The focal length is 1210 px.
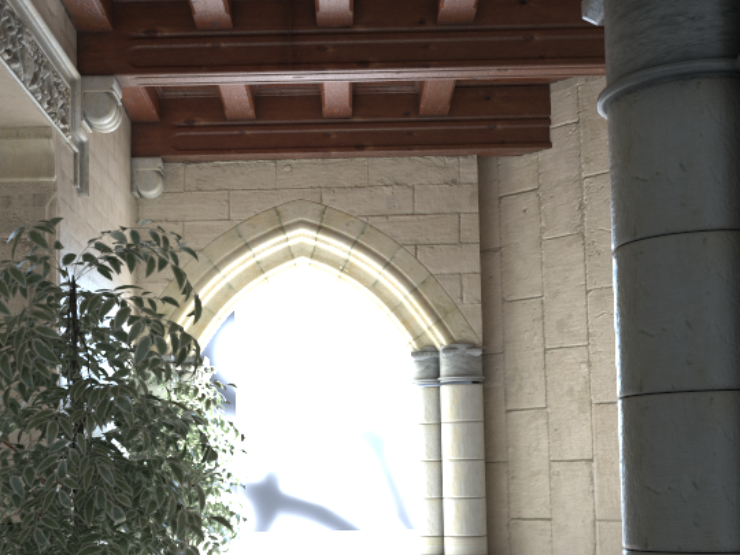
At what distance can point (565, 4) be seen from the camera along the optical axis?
612 cm

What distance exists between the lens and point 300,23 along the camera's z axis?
6.07 m

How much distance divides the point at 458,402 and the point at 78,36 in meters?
3.06

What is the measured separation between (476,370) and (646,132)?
5.64 m

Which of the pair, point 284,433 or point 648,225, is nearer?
point 648,225

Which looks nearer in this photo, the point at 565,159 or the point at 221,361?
the point at 565,159

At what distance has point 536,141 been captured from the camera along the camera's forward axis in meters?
7.54

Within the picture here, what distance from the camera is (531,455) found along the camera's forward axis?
7375 mm

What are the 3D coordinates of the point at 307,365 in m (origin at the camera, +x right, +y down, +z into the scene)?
(-0.48, 0.67, 9.29)

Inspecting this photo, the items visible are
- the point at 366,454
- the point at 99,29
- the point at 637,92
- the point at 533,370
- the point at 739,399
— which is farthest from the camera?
the point at 366,454

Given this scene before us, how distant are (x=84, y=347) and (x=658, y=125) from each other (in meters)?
2.05

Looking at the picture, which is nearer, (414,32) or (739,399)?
(739,399)

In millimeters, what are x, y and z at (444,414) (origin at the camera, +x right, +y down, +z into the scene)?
(458, 841, 7418)

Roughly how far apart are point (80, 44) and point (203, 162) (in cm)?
168

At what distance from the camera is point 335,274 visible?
772 cm

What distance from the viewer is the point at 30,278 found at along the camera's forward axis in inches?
121

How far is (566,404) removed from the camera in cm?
724

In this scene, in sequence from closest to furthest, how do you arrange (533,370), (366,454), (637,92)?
(637,92)
(533,370)
(366,454)

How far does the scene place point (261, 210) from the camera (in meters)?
7.58

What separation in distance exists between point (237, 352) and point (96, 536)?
644cm

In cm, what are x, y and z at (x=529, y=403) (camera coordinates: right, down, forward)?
(98, 77, 743)

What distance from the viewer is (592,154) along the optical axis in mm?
7325

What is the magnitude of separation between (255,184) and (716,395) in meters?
6.03
